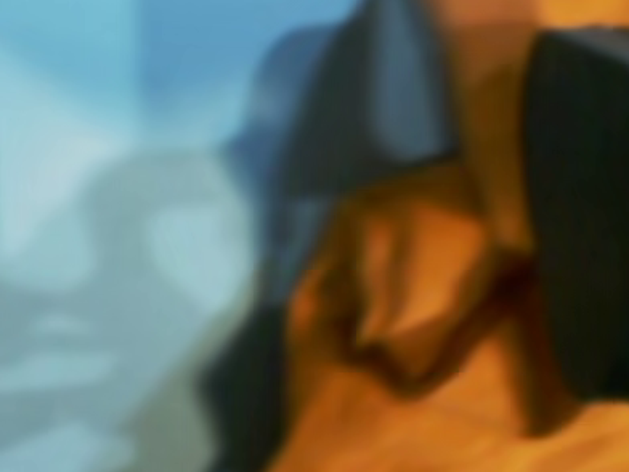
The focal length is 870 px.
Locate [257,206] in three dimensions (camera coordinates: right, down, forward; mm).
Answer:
(-10, -5, 151)

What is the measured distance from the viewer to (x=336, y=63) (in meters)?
0.142

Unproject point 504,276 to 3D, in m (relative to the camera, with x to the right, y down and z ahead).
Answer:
(0.031, 0.006, 0.149)

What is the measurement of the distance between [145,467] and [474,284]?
0.239 feet

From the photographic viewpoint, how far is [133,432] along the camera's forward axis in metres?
0.167

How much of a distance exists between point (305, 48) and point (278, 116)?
0.012 metres

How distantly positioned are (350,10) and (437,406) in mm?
70

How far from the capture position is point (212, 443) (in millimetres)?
172

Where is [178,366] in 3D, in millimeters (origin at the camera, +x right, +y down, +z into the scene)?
(-25, 24, 163)

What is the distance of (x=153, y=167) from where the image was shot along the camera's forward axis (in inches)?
5.66

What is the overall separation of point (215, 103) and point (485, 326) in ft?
0.192

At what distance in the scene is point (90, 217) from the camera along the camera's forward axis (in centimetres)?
14.5

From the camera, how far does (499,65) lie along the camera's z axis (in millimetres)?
138

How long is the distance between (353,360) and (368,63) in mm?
51

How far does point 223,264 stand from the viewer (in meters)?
0.155

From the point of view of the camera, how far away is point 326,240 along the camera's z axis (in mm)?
152

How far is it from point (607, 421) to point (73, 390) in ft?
0.340

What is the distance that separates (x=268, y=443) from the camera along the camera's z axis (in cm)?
17.4
